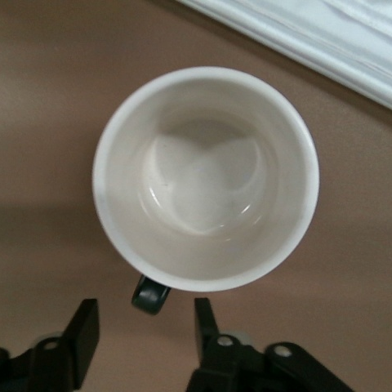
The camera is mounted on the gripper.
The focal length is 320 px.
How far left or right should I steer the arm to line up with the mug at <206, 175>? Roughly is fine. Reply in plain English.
Centering the tool tip on the mug at <206, 175> calls for a sideways translation of 4 cm to the right.
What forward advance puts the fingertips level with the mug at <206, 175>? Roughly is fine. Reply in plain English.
For the fingertips to be even with the mug at <206, 175>, the arm must advance 4 cm.
